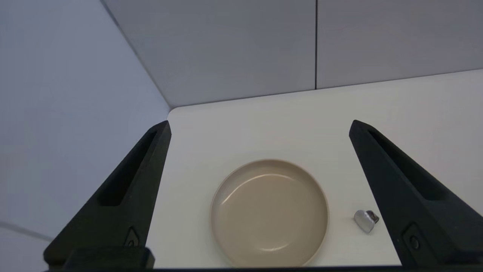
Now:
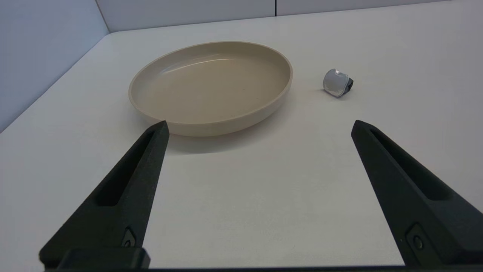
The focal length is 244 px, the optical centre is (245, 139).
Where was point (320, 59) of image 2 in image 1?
[355, 171]
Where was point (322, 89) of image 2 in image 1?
[353, 218]
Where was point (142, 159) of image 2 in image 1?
on the gripper
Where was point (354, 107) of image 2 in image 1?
[379, 244]
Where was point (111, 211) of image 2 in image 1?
on the gripper
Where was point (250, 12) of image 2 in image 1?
[292, 87]
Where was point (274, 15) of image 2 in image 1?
[315, 88]
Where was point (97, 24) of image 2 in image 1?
[163, 109]
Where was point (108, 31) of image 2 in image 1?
[170, 107]
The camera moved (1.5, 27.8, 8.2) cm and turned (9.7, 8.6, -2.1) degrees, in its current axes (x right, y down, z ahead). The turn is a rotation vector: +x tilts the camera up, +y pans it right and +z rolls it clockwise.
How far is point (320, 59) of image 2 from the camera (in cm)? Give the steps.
Match in image 1: (355, 171)
Lens distortion: small
Corrected for the turn = (355, 171) rotated by (-9.7, -8.6, 2.1) degrees = (315, 215)
Disparity in y = 215 - 59 = 156 px
Pixels from centre = 215 - 139 = 76 px
Depth = (focal length * move down - pixels from centre * move ahead) / disparity = (244 * 27.8 - 76 * 8.2) / 156 = (6783.2 - 623.2) / 156 = 6160 / 156 = 39.5 cm
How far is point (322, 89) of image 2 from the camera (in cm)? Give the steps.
Match in image 1: (353, 218)
Lens distortion: small
Corrected for the turn = (353, 218) rotated by (-9.7, -8.6, 2.1) degrees = (314, 264)
Disparity in y = 264 - 89 = 175 px
Pixels from centre = 264 - 139 = 125 px
Depth = (focal length * move down - pixels from centre * move ahead) / disparity = (244 * 27.8 - 125 * 8.2) / 175 = (6783.2 - 1025) / 175 = 5758.2 / 175 = 32.9 cm
